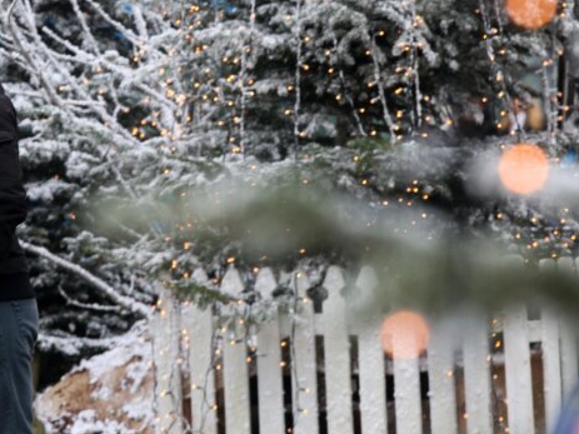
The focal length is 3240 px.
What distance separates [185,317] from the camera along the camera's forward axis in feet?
51.1

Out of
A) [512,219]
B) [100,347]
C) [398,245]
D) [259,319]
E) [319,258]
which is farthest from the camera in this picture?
[100,347]

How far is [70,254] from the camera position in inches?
762

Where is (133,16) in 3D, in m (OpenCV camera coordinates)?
(-1.05, -1.34, 21.63)

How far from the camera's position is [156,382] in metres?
15.6

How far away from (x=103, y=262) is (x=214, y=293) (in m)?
4.22

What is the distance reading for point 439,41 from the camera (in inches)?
623

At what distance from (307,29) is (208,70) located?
2.49 ft

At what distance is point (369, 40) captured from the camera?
1552 cm

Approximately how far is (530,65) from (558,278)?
14.2 m

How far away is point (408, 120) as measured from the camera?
1631 cm

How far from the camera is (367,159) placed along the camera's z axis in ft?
9.70

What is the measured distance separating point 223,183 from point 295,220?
5.14 feet

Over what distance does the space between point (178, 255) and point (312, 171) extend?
36.0 ft

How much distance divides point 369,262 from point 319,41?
43.3 feet

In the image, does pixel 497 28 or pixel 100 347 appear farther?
pixel 100 347

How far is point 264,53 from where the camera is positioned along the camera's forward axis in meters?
15.9

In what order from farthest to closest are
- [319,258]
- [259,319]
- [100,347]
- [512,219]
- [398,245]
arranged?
[100,347] → [259,319] → [512,219] → [319,258] → [398,245]

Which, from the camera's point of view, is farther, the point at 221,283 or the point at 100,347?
the point at 100,347

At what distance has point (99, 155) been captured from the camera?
1916 centimetres

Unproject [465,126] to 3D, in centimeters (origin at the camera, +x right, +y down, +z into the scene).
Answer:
(65, -33, 1197)

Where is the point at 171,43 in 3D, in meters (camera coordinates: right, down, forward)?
(-0.65, -0.96, 17.76)

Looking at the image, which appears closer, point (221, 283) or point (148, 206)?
point (148, 206)
